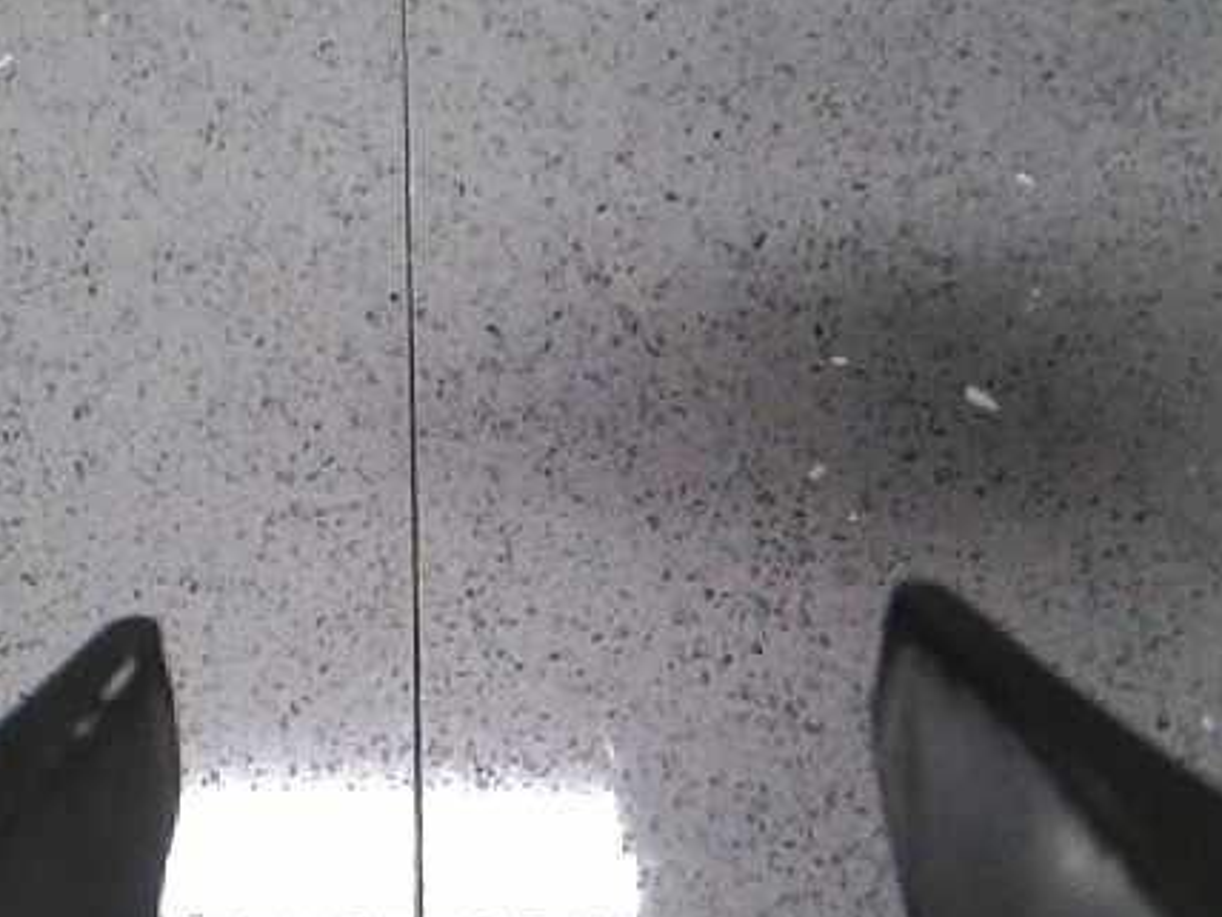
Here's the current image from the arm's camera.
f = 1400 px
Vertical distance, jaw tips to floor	19 centimetres
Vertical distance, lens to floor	31 centimetres
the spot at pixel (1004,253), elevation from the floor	0 centimetres
